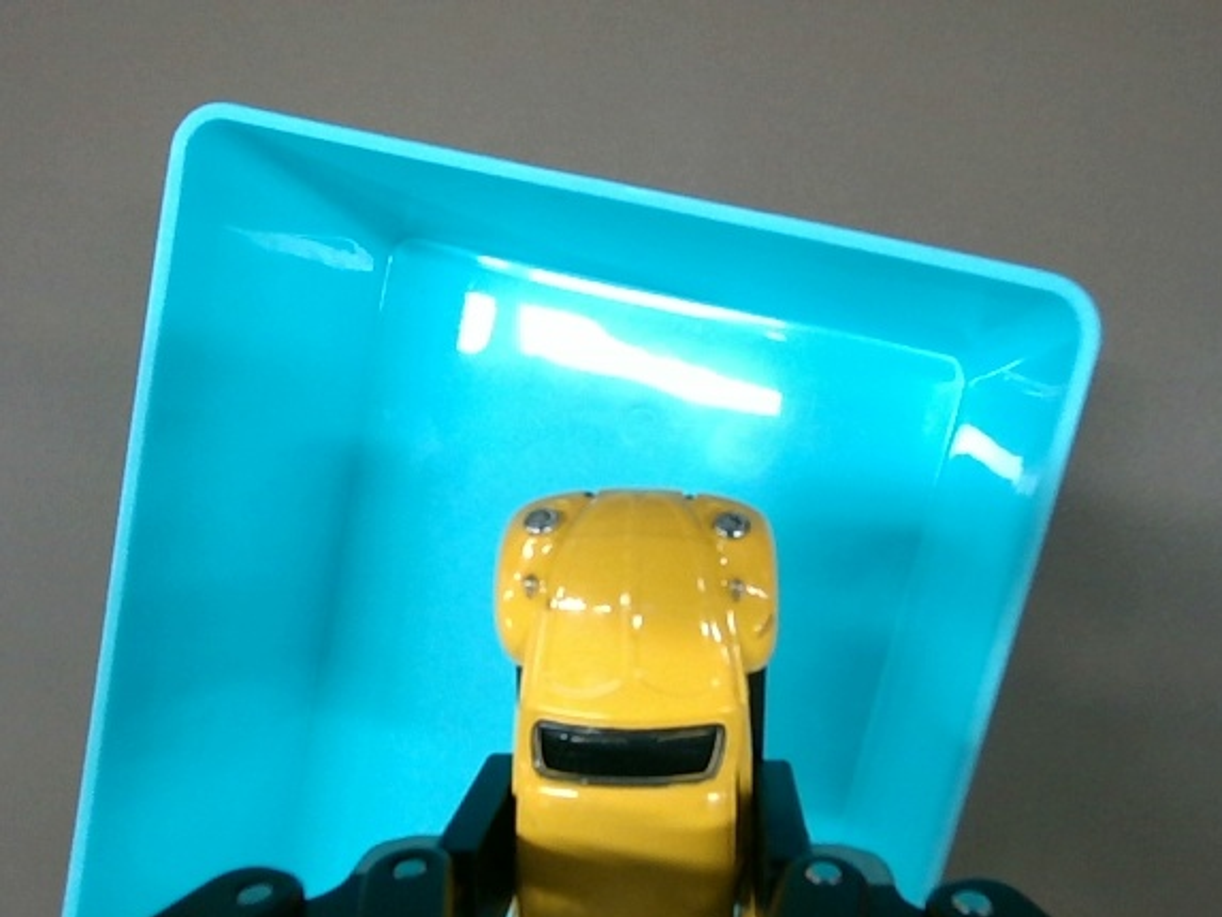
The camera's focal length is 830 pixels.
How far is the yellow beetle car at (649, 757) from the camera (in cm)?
12.9
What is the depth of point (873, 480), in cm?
29.8
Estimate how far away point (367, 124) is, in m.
0.31
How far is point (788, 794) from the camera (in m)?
0.14
